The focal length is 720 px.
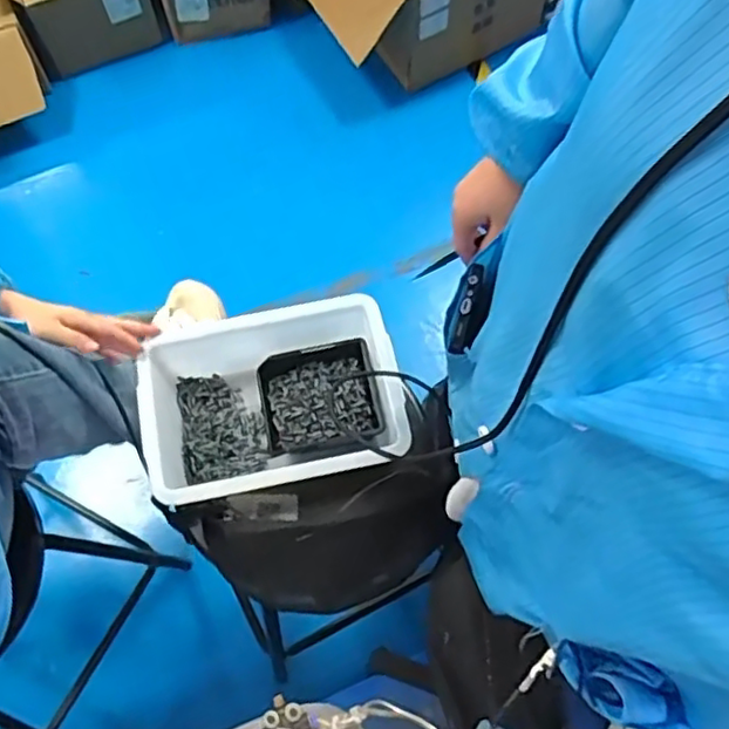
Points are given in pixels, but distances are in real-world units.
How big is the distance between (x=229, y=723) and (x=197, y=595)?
0.716 ft

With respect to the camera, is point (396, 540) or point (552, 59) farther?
point (396, 540)

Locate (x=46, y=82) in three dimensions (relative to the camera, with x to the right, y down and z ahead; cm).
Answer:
(-72.1, -63.5, 161.9)

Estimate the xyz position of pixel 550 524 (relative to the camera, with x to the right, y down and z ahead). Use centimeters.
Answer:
(11.6, 10.1, 45.4)

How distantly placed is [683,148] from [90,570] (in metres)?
1.194

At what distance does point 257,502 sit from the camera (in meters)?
0.762

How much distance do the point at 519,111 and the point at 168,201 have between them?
3.990ft

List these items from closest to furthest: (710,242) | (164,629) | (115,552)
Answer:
(710,242)
(115,552)
(164,629)

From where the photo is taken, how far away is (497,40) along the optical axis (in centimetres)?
158.8

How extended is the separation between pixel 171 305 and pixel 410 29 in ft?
2.621

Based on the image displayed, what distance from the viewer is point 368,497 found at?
78.3cm

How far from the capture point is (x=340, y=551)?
75.9 cm

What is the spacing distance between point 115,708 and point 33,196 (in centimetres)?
106.1

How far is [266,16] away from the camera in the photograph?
1707 millimetres

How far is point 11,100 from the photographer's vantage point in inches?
63.10

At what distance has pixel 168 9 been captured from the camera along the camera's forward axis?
1.599 m

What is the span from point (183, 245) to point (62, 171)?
29.6 cm

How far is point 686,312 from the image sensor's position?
27.1 centimetres

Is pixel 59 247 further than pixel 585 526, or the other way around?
pixel 59 247

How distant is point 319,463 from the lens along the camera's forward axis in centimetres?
74.5

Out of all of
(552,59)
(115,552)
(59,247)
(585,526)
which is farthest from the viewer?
(59,247)

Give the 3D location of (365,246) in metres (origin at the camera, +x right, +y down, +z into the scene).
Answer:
(-0.001, -0.279, 1.730)

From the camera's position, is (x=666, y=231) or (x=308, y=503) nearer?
(x=666, y=231)
